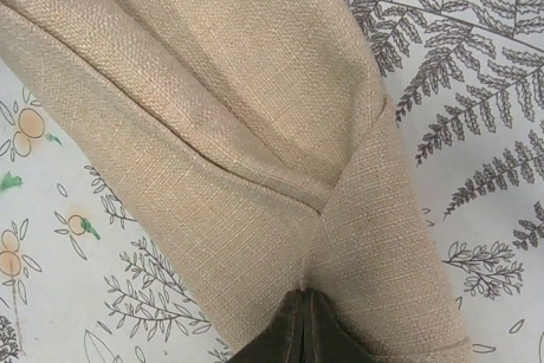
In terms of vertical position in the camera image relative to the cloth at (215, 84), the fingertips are further down.
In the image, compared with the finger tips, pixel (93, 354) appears lower.
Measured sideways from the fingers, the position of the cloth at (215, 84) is 28 mm left.
